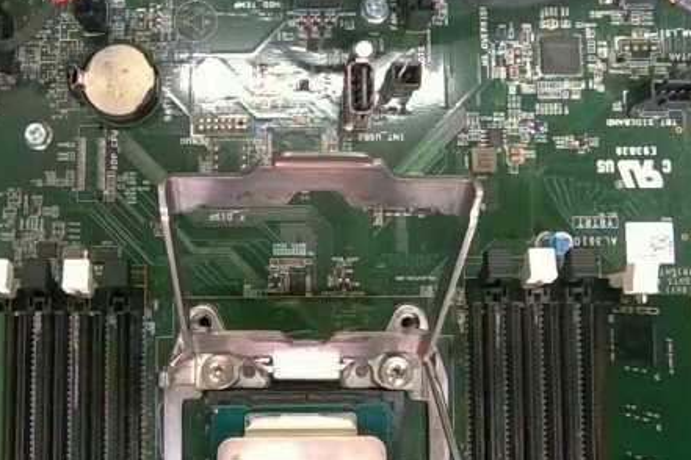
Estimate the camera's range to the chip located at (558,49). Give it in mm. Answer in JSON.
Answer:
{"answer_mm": 173}
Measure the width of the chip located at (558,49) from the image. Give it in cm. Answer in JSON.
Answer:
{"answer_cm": 1.1}
